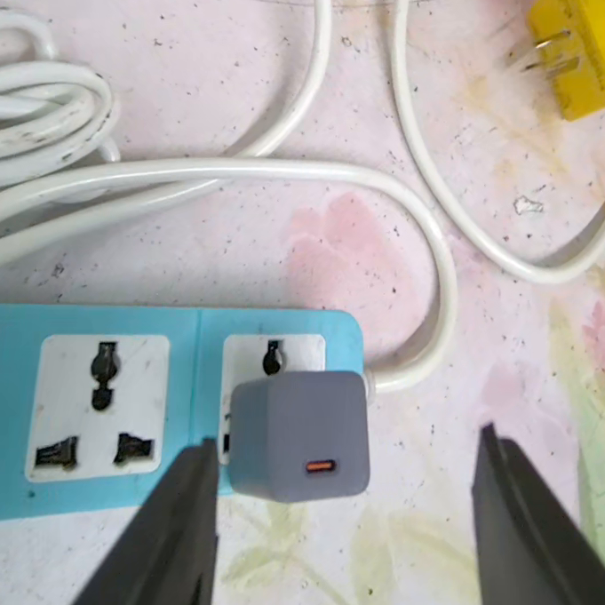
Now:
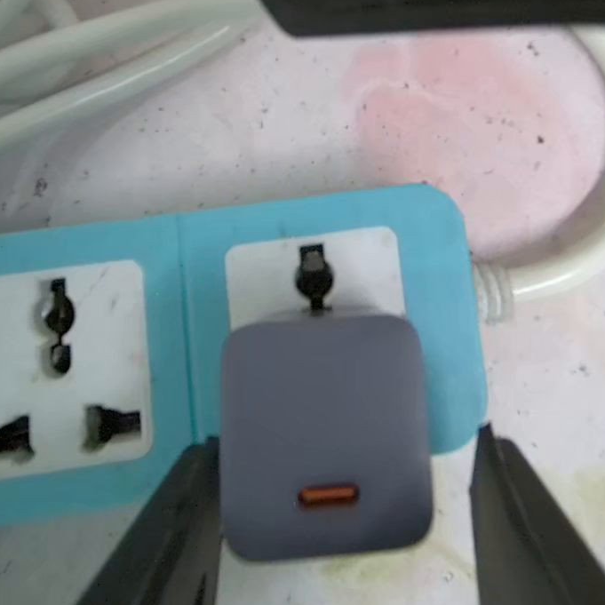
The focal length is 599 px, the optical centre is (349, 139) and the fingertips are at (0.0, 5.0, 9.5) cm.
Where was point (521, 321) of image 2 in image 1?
[373, 407]
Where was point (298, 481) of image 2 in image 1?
[306, 457]
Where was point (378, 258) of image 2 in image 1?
[313, 354]
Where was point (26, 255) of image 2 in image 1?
[91, 322]
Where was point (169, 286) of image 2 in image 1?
[186, 356]
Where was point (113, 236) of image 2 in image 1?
[153, 317]
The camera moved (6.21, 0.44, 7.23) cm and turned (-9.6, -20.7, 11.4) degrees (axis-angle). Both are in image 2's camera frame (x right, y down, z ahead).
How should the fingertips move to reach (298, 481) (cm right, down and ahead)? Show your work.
In image 1: (306, 457)
Lens distortion: small
Without the rotation = (306, 457) rotated by (9.6, 20.7, -11.4) degrees = (576, 332)
Shift in x = 576 − 298 = 278 px
Pixels from centre = 576 − 349 = 227 px
Depth = (focal length × move right − pixels from centre × move ahead) / shift = (599 × 6.21 − 227 × 7.23) / 278 = (3719.79 − 1641.21) / 278 = 2078.58 / 278 = 7.5 cm
Right of the camera ≈ -0.6 cm
Down from the camera ≈ 4.0 cm
From the fingertips = (right, down, depth) − fingertips = (-0.6, 4.0, 7.5) − (0.0, 5.0, 9.5) = (-0.6, -1.0, -2.0) cm
Between the fingers? no
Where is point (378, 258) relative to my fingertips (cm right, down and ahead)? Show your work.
In image 1: (313, 354)
Lens distortion: small
Without the rotation = (313, 354) rotated by (9.6, 20.7, -11.4) degrees = (566, 235)
Shift in x = 566 − 378 = 188 px
Pixels from centre = 566 − 349 = 217 px
Depth = (focal length × move right − pixels from centre × move ahead) / shift = (599 × 6.21 − 217 × 7.23) / 188 = (3719.79 − 1568.91) / 188 = 2150.88 / 188 = 11.4 cm
Right of the camera ≈ 0.5 cm
Down from the camera ≈ 2.1 cm
From the fingertips = (right, down, depth) − fingertips = (0.5, 2.1, 11.4) − (0.0, 5.0, 9.5) = (0.5, -2.9, 1.9) cm
Between the fingers? no
